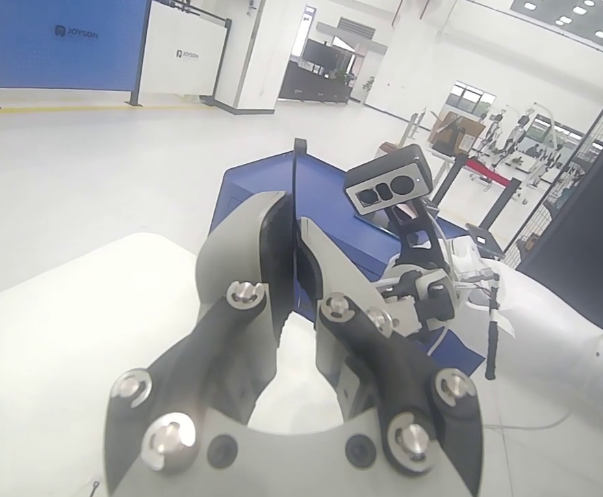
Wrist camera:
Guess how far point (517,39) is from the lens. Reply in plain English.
From the viewpoint of this photo, point (517,39) is 531cm away.
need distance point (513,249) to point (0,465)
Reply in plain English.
Between point (513,249) and point (0,465), the distance is 258cm.
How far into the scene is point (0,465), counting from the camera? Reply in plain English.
Point (0,465) sits 30cm from the camera.
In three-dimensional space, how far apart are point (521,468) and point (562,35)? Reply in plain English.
The 3D distance between point (521,468) and point (562,35) comes to 677cm.
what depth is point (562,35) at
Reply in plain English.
Judging by eye, point (562,35) is 502cm from the camera.
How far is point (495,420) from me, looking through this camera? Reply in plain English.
From the viewpoint of this photo, point (495,420) is 154cm away.
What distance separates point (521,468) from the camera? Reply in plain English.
The z-distance from the camera to point (521,468) is 137cm.
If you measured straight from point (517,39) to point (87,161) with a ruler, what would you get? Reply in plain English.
distance from point (517,39) to point (87,161) is roughly 684cm
